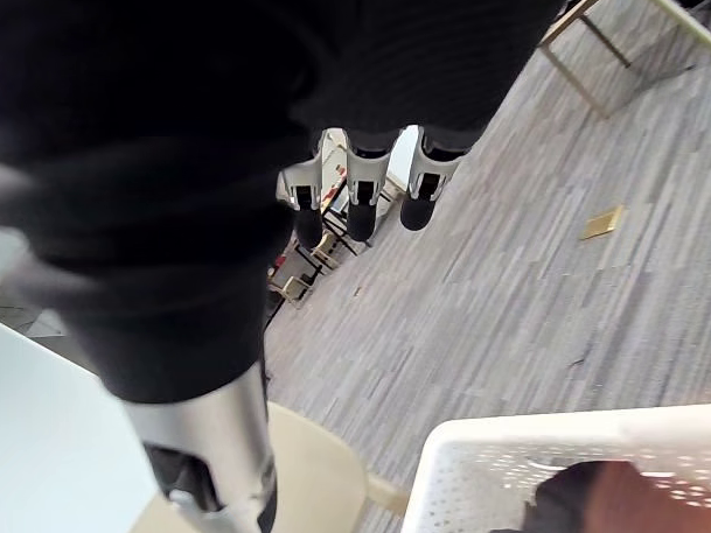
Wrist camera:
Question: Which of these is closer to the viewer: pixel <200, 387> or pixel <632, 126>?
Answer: The closer one is pixel <200, 387>.

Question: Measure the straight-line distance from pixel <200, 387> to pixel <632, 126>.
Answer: roughly 168.3 cm

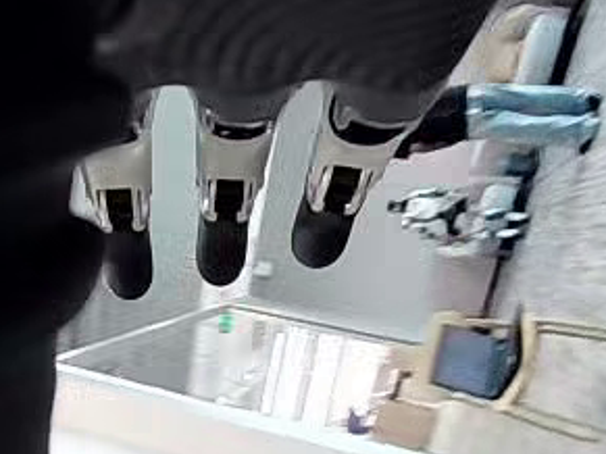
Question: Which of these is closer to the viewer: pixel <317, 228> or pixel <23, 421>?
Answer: The closer one is pixel <23, 421>.

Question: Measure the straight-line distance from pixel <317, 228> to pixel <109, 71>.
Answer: roughly 15.7 cm

